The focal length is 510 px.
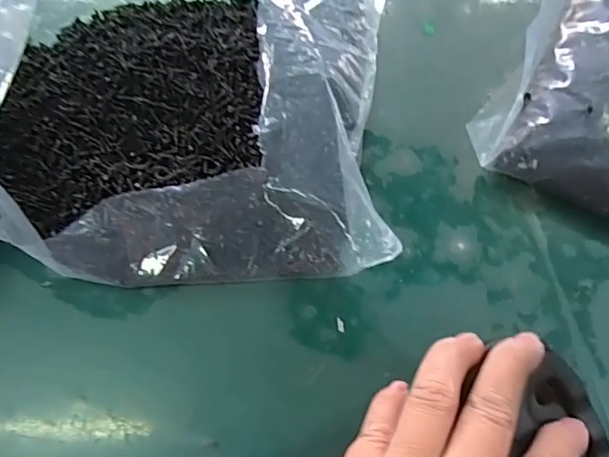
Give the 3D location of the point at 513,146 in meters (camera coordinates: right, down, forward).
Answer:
(0.123, -0.048, 0.317)

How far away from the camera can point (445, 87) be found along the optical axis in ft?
1.19

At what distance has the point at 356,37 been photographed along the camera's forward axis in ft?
1.14

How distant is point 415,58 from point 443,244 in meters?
0.14

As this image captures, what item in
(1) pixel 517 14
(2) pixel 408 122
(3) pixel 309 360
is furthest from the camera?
(1) pixel 517 14

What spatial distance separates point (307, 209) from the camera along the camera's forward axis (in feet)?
0.95

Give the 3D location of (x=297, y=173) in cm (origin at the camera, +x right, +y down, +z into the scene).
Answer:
(-0.5, -3.1, 29.5)

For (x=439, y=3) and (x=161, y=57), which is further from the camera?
(x=439, y=3)

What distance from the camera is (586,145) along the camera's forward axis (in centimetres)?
31.6

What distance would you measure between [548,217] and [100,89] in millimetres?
289

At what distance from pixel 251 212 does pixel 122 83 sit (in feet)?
0.40

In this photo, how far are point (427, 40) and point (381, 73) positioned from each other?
46 millimetres

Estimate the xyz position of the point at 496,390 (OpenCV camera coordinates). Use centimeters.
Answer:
(7.4, 6.3, 19.9)

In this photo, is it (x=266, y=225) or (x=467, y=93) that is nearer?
(x=266, y=225)

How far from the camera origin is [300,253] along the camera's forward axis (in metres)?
0.29

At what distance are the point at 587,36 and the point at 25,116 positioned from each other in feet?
1.20

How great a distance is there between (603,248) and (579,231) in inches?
0.63

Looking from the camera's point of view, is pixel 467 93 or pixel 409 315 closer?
pixel 409 315

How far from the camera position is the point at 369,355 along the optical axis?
284 millimetres

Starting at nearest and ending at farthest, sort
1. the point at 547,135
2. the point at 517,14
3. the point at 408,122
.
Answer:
1. the point at 547,135
2. the point at 408,122
3. the point at 517,14

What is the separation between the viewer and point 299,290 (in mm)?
298

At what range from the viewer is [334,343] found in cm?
28.6

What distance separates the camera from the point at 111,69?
1.071 ft
